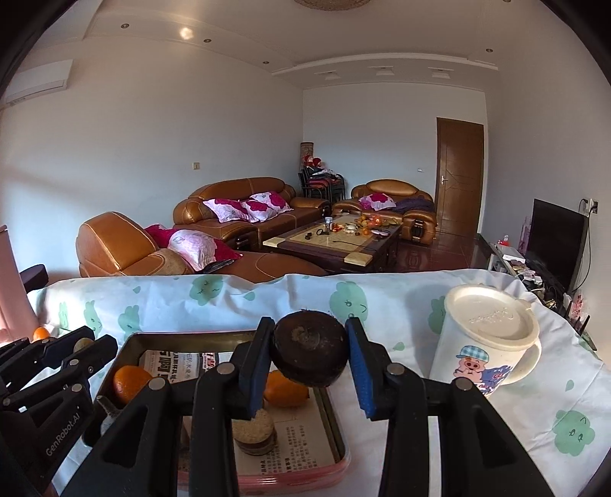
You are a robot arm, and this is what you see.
**Is the dark brown round fruit at (309, 350) nearer than 0.2 m to the camera or not?**
yes

**Would you say the white lidded mug at (487, 340) or the point at (416, 234) is farther from the camera?**
the point at (416, 234)

**Pick the farther one: the tray at (336, 424) or the point at (403, 277).**
the point at (403, 277)

**Please report the distance between the lens and the point at (349, 123).**
3.86 m

**Report the point-to-point distance between the tray at (336, 424) and the dark brown round fruit at (309, 350).**
0.12 m

**What's the z-distance of the point at (322, 243) from the camera?**
1.68 m

**what depth is the point at (167, 133) at**
2.01 m

